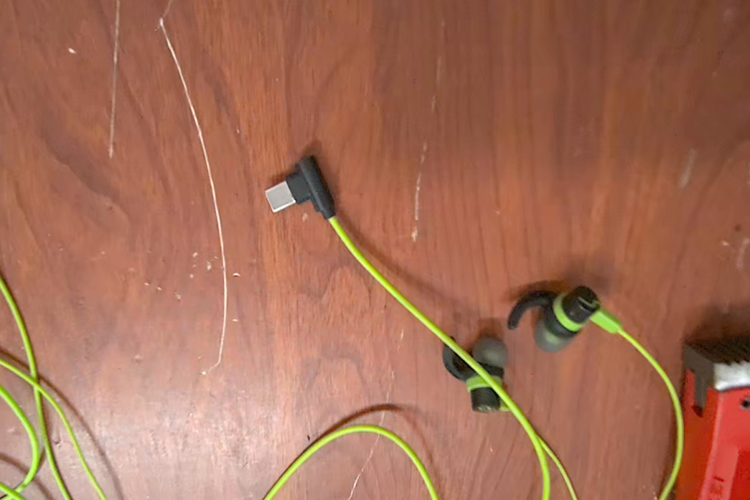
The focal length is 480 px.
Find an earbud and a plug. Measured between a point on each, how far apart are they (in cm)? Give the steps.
Earbud: at (490, 351), depth ≈ 17.7 cm
Plug: at (303, 186), depth ≈ 16.3 cm
Offset across the image ≈ 8.5 cm
Depth offset = 17.7 − 16.3 = 1.4 cm
Straight-line distance = √(offset across the image² + depth offset²) = √(8.5² + 1.4²) = 8.6 cm
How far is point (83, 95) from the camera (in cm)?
16.1
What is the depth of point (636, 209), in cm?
17.0
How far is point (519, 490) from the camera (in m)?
0.20
